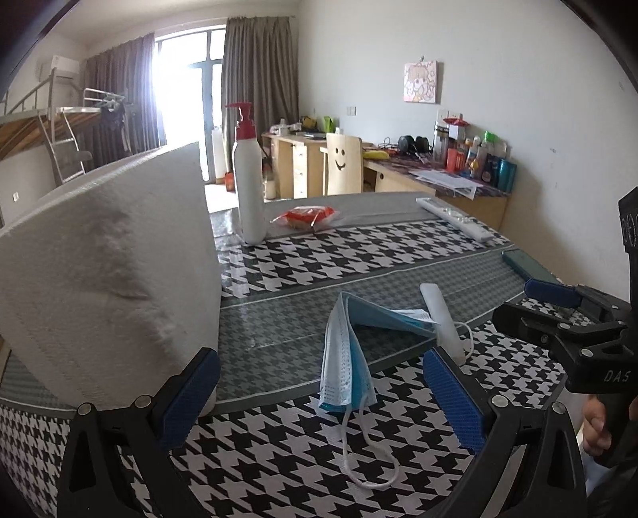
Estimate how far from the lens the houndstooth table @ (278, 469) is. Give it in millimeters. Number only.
118
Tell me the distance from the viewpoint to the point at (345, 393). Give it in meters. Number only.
0.143
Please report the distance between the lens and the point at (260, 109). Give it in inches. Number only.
113.6
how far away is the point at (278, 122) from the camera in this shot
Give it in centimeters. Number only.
310.7
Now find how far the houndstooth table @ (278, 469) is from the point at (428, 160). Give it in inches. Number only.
51.7
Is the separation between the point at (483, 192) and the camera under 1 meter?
Yes
